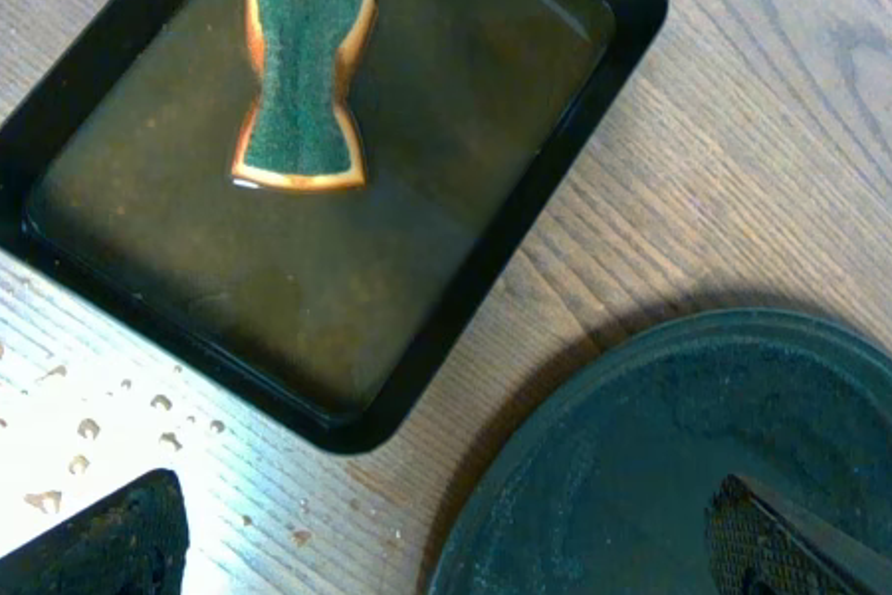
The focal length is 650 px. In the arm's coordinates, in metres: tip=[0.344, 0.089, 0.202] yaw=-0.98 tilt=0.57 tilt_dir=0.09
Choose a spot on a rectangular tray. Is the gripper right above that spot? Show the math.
Rectangular tray: pixel (308, 294)
Spot straight below the gripper: (312, 367)
Error right in the image ≈ -0.003 m
Error up in the image ≈ 0.033 m
Image right, in the arm's axes = (cos(yaw), sin(yaw)) = (cos(-0.98), sin(-0.98)) = (0.557, -0.830)
Image up, in the arm's axes = (-sin(yaw), cos(yaw)) = (0.830, 0.557)
Move = error right × image right + error up × image up = -0.003 × (0.557, -0.830) + 0.033 × (0.830, 0.557) = (0.026, 0.021) m
New position = tip + move = (0.344, 0.089) + (0.026, 0.021) = (0.370, 0.110) m
Distance to move = √(0.026² + 0.021²) = 0.033 m
Lined up (within 0.02 m)? 0.033 ≥ 0.02, so no
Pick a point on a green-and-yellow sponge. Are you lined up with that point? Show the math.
Green-and-yellow sponge: pixel (308, 8)
Spot straight below the gripper: (312, 367)
Error right in the image ≈ -0.007 m
Error up in the image ≈ 0.153 m
Image right, in the arm's axes = (cos(yaw), sin(yaw)) = (cos(-0.98), sin(-0.98)) = (0.557, -0.830)
Image up, in the arm's axes = (-sin(yaw), cos(yaw)) = (0.830, 0.557)
Move = error right × image right + error up × image up = -0.007 × (0.557, -0.830) + 0.153 × (0.830, 0.557) = (0.123, 0.091) m
New position = tip + move = (0.344, 0.089) + (0.123, 0.091) = (0.467, 0.180) m
Distance to move = √(0.123² + 0.091²) = 0.153 m
Lined up (within 0.02 m)? 0.153 ≥ 0.02, so no
